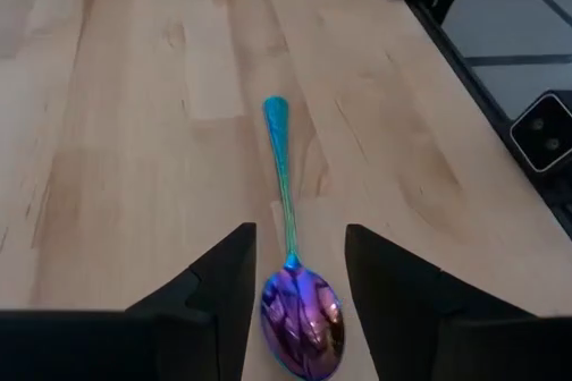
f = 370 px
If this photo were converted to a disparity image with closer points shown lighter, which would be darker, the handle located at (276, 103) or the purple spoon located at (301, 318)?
the handle
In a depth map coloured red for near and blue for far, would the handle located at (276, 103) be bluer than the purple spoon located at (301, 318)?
yes
